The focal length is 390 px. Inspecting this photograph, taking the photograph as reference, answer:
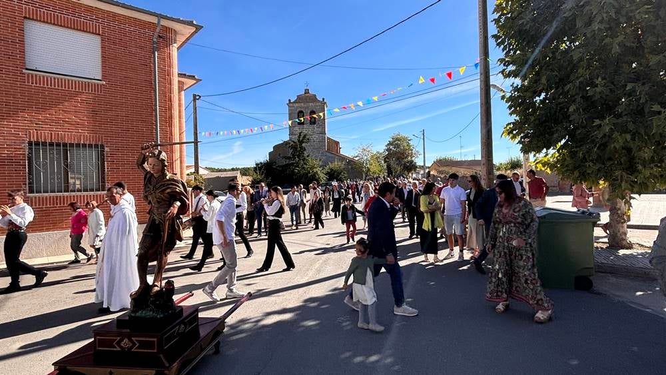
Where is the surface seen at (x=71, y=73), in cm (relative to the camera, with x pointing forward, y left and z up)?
(1029, 690, 301)

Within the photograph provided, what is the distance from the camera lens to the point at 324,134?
200 feet

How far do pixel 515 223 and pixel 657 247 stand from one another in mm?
1584

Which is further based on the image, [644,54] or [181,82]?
[181,82]

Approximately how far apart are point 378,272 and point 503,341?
5.14 ft

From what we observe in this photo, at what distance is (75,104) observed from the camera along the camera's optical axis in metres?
10.3

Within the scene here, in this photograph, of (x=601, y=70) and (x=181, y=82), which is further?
(x=181, y=82)

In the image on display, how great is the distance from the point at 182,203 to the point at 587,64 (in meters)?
6.98

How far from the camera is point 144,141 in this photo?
11477mm

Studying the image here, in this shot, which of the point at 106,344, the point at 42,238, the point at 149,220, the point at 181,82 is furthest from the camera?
the point at 181,82

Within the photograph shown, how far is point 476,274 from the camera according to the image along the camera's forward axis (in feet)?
22.5

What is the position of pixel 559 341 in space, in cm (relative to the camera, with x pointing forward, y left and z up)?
(401, -233, -158)

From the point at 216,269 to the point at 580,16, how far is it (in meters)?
8.12

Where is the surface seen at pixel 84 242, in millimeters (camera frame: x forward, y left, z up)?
(10320, 6568, -1463)

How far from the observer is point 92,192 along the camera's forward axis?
418 inches

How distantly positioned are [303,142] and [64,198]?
40127mm

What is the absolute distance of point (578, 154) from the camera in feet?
23.2

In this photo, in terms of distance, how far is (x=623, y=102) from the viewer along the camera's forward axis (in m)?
6.41

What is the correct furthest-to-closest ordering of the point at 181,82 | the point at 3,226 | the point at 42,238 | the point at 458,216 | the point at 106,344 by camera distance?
1. the point at 181,82
2. the point at 42,238
3. the point at 458,216
4. the point at 3,226
5. the point at 106,344

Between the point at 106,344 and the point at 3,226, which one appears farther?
the point at 3,226

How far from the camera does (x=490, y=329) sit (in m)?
4.36

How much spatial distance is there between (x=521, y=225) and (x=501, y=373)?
6.26ft

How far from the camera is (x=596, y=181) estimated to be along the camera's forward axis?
24.5 feet
